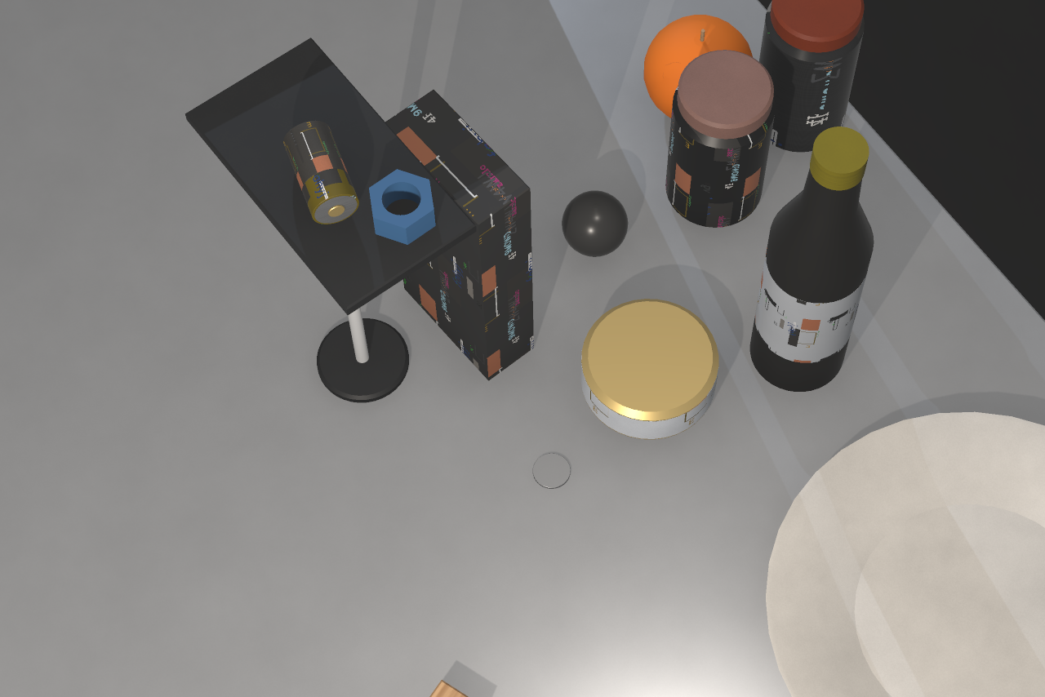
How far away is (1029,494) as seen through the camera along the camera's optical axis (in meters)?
1.25

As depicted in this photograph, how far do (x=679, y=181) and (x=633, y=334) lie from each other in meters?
0.11

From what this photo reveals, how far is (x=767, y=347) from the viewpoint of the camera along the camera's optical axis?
1.27 meters

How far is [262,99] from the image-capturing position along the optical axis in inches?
44.57

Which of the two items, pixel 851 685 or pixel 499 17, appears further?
pixel 499 17

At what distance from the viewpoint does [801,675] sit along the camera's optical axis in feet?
3.92

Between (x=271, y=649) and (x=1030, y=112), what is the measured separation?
0.88 metres

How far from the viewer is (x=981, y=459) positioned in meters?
1.26

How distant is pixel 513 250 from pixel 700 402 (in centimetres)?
16.2

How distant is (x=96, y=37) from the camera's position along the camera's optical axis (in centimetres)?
143.5

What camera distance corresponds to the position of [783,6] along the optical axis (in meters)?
1.28

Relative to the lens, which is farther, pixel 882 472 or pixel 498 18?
pixel 498 18

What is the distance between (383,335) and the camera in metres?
1.31

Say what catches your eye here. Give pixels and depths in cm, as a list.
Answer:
- jar [719, 138]: 126.1 cm
- coin [551, 471]: 127.4 cm

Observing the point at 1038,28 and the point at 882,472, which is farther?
the point at 1038,28

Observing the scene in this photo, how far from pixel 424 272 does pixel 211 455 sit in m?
0.17

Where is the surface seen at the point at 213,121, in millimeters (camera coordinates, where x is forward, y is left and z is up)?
(1126, 168, 124)

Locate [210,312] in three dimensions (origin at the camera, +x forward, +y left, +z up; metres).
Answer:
(1.332, 0.201, 0.023)
